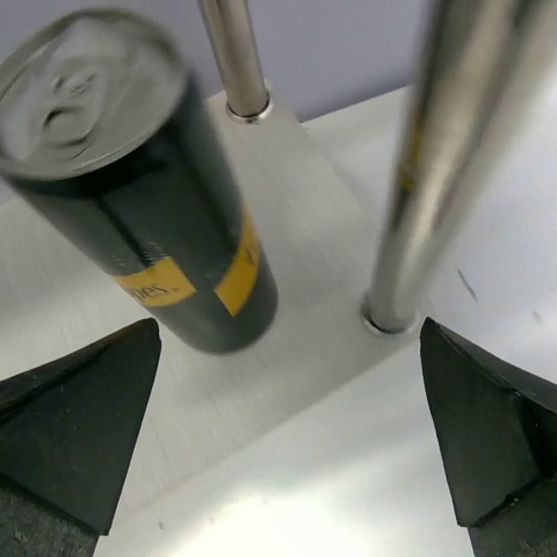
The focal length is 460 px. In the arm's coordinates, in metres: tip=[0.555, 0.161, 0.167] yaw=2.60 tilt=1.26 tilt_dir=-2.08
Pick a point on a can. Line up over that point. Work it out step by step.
Can: pixel (92, 122)
Going straight down, the gripper lands at: (311, 374)
Error right in the image ≈ -0.034 m
Error up in the image ≈ 0.030 m
Image right, in the arm's axes = (cos(yaw), sin(yaw)) = (cos(2.60), sin(2.60)) = (-0.857, 0.516)
Image up, in the arm's axes = (-sin(yaw), cos(yaw)) = (-0.516, -0.857)
Move = error right × image right + error up × image up = -0.034 × (-0.857, 0.516) + 0.030 × (-0.516, -0.857) = (0.014, -0.043) m
New position = tip + move = (0.555, 0.161) + (0.014, -0.043) = (0.569, 0.118) m
Length of the move = √(0.014² + (-0.043)²) = 0.045 m
Lined up already (within 0.02 m)? 0.045 ≥ 0.02, so no
